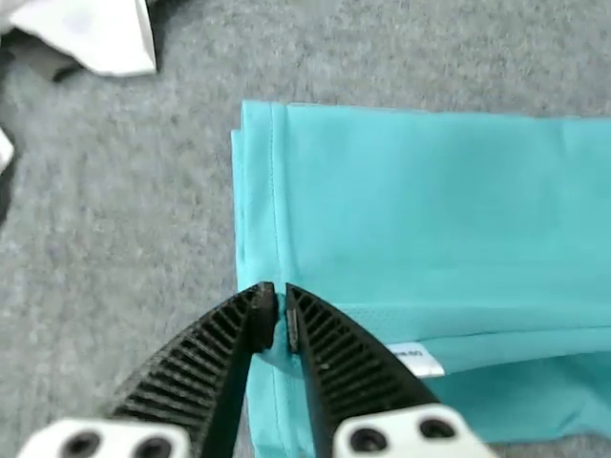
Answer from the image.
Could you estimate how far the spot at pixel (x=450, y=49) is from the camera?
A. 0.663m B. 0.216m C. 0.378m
B. 0.216m
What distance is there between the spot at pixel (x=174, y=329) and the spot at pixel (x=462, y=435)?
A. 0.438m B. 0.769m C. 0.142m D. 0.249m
C. 0.142m
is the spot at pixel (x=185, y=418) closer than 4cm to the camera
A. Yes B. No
B. No
